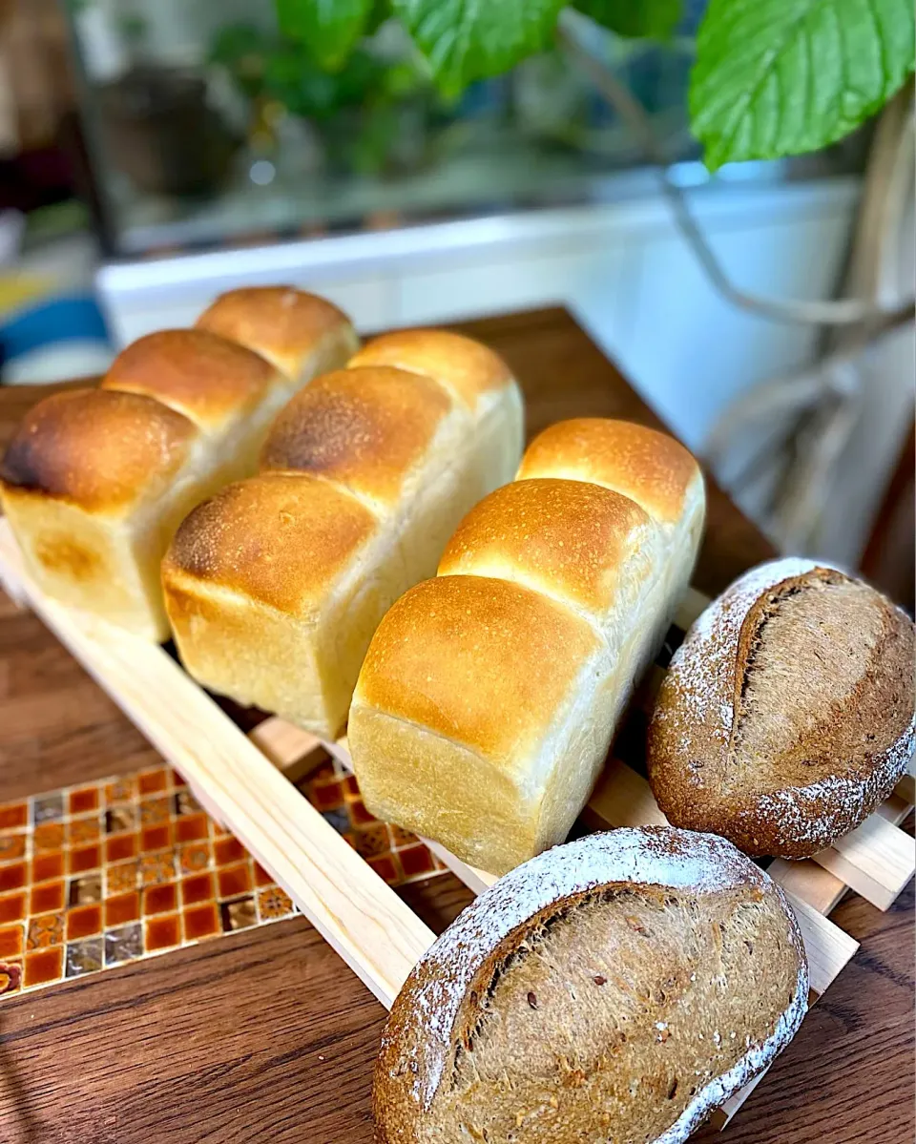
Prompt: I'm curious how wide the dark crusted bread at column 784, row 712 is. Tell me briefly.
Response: roughly 120 mm

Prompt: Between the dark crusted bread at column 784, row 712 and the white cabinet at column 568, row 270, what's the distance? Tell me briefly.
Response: 693 mm

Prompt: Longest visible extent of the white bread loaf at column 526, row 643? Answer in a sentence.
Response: It's about 196 mm long.

